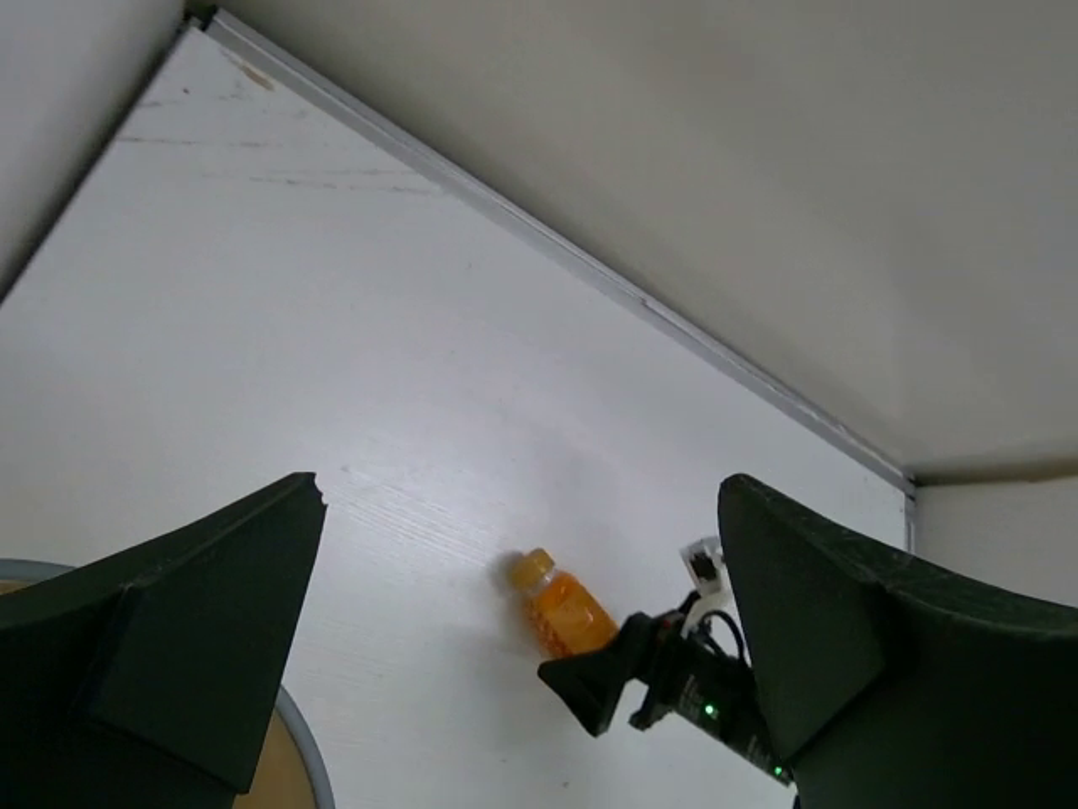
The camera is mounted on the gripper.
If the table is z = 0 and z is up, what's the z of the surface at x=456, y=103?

approx. 5.1 cm

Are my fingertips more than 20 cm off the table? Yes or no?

yes

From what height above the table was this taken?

approx. 51.4 cm

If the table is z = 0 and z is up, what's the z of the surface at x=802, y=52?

approx. 29.7 cm

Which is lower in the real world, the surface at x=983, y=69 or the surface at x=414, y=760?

the surface at x=414, y=760

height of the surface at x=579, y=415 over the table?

approx. 0.0 cm

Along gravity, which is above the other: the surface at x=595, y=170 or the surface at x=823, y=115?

the surface at x=823, y=115

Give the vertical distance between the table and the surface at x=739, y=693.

approx. 17.8 cm

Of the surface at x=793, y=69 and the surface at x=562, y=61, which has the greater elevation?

the surface at x=793, y=69

